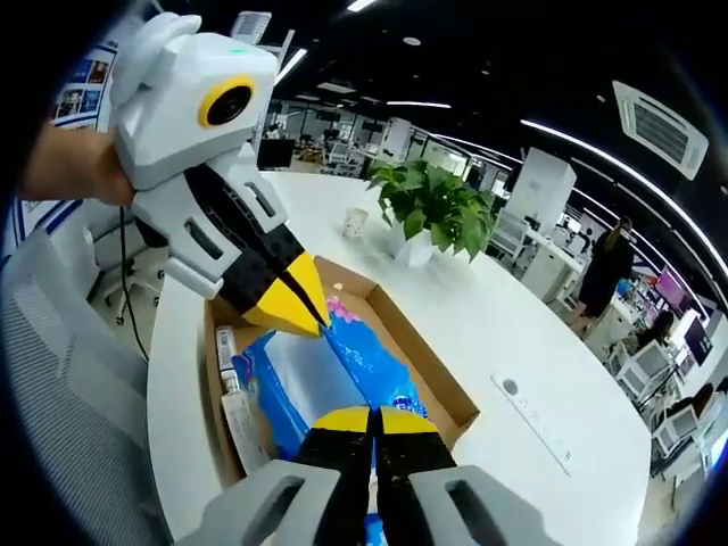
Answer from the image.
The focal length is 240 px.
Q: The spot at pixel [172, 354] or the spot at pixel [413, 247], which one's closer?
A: the spot at pixel [172, 354]
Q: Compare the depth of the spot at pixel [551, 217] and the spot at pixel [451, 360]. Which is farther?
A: the spot at pixel [551, 217]
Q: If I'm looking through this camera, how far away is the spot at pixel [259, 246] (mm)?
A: about 119 millimetres
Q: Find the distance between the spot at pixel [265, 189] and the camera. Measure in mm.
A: about 123 millimetres
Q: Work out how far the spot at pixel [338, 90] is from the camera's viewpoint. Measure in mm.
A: about 4492 millimetres
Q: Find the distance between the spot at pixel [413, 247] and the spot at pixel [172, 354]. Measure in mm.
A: about 614 millimetres
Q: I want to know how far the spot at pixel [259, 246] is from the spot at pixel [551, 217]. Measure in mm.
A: about 5822 millimetres
